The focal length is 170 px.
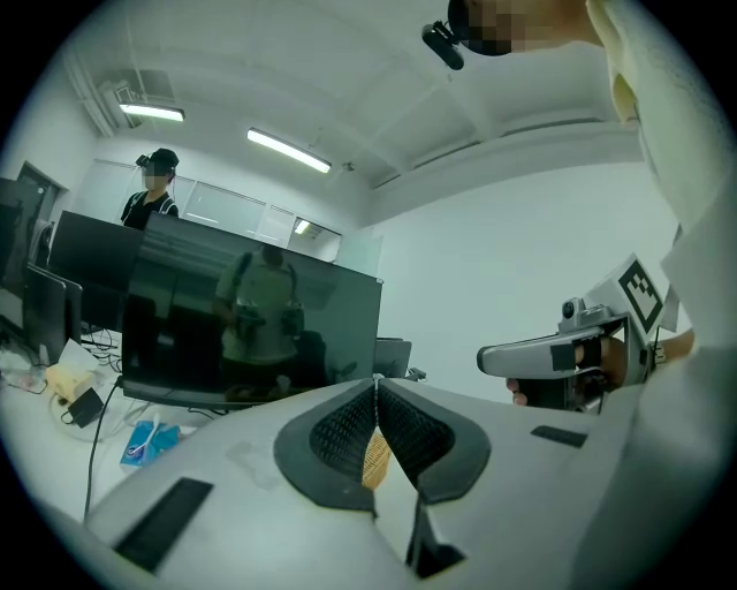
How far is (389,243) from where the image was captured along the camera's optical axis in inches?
93.69

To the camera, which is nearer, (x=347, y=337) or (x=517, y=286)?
(x=347, y=337)

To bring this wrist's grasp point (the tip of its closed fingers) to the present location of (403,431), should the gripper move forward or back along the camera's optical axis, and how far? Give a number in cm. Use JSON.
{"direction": "back", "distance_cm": 3.0}

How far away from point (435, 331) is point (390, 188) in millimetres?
2619

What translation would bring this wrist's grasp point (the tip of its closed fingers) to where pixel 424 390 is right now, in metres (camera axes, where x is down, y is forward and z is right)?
(0.003, -0.019, 0.023)

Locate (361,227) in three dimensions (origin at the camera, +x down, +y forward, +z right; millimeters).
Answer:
(-1286, 3231, -187)

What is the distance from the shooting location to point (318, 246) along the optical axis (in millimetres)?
3020

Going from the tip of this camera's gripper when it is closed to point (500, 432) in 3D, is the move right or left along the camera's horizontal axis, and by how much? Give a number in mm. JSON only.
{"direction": "right", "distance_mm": 37}

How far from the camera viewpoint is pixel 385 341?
2.111 feet

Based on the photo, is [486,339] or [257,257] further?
[486,339]

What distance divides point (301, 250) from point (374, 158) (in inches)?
82.12

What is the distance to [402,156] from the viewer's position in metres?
2.438

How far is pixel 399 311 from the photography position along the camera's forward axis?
6.392ft

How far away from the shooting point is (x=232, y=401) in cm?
26.5

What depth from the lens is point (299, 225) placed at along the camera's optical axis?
273.3 cm

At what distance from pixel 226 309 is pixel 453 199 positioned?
7.201ft

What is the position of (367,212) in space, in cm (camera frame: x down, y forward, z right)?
(-161.8, 325.8, -5.5)

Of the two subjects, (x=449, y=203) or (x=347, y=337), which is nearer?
(x=347, y=337)

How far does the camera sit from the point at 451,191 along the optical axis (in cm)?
180.3

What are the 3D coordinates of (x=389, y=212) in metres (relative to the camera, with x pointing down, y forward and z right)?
(-1.326, 2.664, 0.311)

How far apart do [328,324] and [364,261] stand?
7.517ft

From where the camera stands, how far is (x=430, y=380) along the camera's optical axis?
4.736ft

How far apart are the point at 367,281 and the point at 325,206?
9.436 ft

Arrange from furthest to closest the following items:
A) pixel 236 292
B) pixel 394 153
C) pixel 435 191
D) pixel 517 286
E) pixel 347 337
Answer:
pixel 394 153 → pixel 435 191 → pixel 517 286 → pixel 347 337 → pixel 236 292

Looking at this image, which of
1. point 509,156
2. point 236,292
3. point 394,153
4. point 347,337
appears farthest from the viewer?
point 394,153

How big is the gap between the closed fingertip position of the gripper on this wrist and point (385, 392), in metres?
0.014

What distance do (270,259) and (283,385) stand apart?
0.282 m
